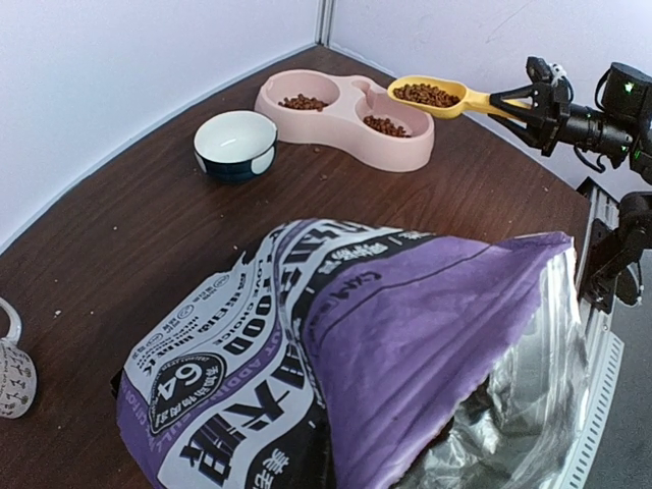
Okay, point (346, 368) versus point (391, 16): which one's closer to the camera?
point (346, 368)
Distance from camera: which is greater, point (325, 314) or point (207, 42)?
point (207, 42)
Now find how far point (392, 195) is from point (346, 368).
42.4 centimetres
